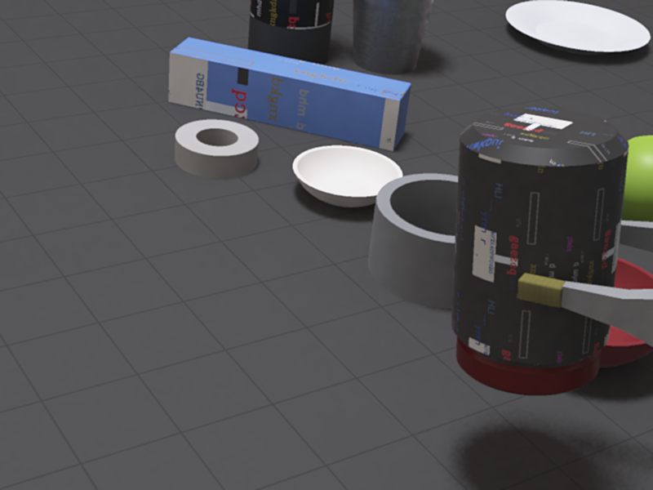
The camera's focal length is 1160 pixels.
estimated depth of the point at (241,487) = 57.6 cm
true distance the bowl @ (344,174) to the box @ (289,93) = 9.8 cm
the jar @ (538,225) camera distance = 51.3 cm
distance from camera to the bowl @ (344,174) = 87.2 cm
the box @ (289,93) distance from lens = 92.8 cm
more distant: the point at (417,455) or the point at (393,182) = The point at (393,182)
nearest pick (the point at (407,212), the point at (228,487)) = The point at (228,487)
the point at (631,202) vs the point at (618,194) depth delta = 30.1 cm
